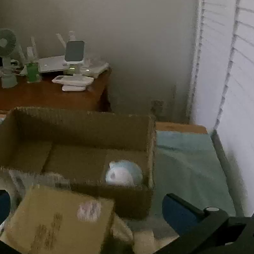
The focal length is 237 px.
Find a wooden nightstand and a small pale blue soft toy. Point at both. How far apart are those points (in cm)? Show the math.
Wooden nightstand: at (37, 95), depth ~ 71.2 cm
Small pale blue soft toy: at (123, 174), depth ~ 27.0 cm
Offset in the image plane ~ 26.8 cm
Depth offset = 71.2 - 27.0 = 44.2 cm
Straight-line distance = sqrt(offset in the image plane**2 + depth offset**2) = sqrt(26.8**2 + 44.2**2) = 51.7 cm
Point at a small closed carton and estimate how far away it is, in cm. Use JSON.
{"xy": [60, 222], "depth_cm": 20.8}
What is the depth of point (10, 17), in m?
0.859
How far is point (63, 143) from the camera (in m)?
0.389
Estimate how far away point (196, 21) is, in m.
0.713
